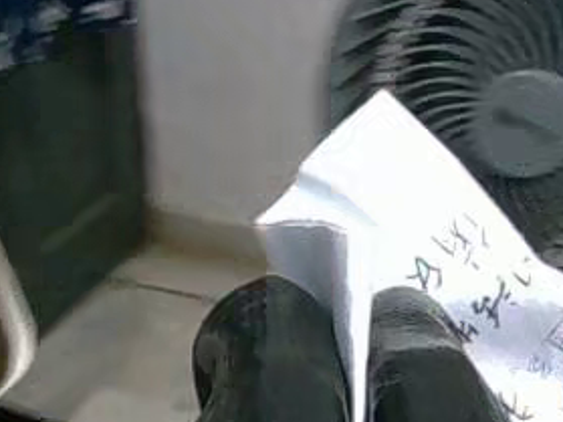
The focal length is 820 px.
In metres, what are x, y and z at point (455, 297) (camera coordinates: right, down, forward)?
(0.024, 0.012, 0.115)

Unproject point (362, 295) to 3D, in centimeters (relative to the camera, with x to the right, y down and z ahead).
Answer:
(0.8, 0.8, 7.9)

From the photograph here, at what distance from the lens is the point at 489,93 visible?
0.48 metres

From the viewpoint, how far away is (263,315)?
7.9 cm

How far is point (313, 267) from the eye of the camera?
3.45 inches

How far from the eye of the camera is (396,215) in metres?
0.11

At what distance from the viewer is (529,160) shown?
47.5cm

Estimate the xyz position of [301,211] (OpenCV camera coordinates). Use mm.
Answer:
(2, 0, 104)

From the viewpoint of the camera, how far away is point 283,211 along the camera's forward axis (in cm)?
10.5

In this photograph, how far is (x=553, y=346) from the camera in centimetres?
12.0

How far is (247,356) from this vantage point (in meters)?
0.07

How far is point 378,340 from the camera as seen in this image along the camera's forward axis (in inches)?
3.16
